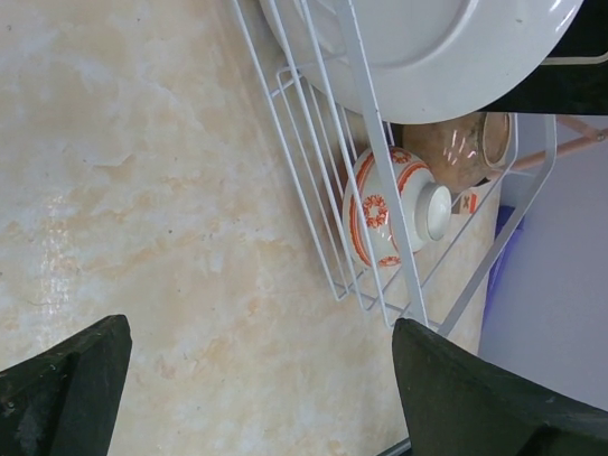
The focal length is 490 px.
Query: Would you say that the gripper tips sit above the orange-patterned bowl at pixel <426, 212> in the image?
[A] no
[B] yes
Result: A
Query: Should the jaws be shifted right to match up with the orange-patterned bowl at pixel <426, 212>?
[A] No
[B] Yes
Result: B
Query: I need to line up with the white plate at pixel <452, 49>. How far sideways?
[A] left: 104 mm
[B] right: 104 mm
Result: B
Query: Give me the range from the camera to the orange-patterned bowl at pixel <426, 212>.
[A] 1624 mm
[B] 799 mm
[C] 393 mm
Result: C
